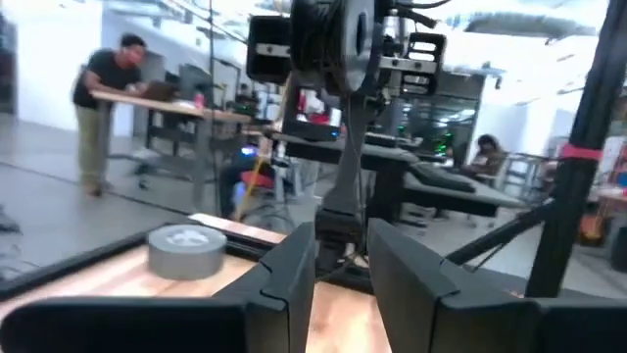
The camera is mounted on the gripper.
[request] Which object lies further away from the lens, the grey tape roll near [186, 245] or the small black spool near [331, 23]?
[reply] the grey tape roll
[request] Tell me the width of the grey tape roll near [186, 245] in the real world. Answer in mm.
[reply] 124 millimeters
